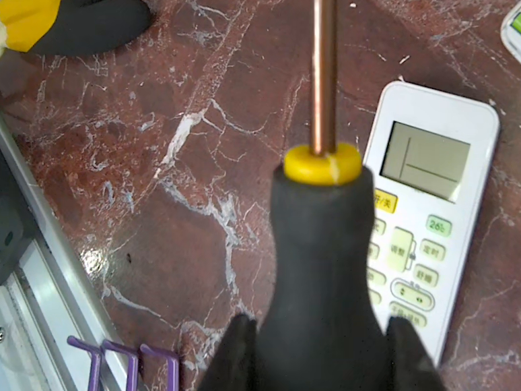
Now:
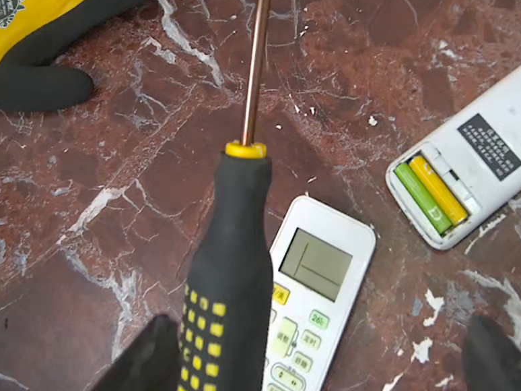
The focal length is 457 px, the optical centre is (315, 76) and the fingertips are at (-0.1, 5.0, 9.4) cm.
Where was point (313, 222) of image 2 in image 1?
[413, 111]
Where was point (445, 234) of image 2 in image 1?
out of view
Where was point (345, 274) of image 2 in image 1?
[464, 166]
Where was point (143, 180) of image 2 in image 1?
[219, 99]
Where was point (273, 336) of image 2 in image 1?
[386, 249]
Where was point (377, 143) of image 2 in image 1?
out of view
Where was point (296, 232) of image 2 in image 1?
[393, 126]
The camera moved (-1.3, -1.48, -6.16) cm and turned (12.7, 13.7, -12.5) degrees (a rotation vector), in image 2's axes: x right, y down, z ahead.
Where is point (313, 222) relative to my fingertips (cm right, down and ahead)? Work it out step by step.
In image 1: (413, 111)
Lens distortion: small
Without the rotation = (413, 111) rotated by (-12.7, -13.7, 12.5) degrees = (283, 224)
Parallax in x = 283 - 313 = -30 px
Pixels from centre = 283 - 315 = -32 px
Depth = (focal length * move right - pixels from centre * move ahead) / parallax = (457 * (-1.3) - (-32) * (-6.16)) / (-30) = (-594.1 - 197.12) / (-30) = -791.22 / (-30) = 26.4 cm
Right of the camera ≈ -0.1 cm
Down from the camera ≈ 7.9 cm
From the fingertips = (right, down, depth) - fingertips = (-0.1, 7.9, 26.4) - (-0.1, 5.0, 9.4) = (0.0, 2.9, 17.0) cm
Between the fingers? no
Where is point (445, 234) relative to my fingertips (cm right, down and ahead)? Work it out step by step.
In image 1: out of view, so can't triangulate
Depth by eye ≈ 25.6 cm
Right of the camera ≈ 7.3 cm
Down from the camera ≈ 8.3 cm
From the fingertips = (right, down, depth) - fingertips = (7.3, 8.3, 25.6) - (-0.1, 5.0, 9.4) = (7.4, 3.3, 16.2) cm
Between the fingers? no
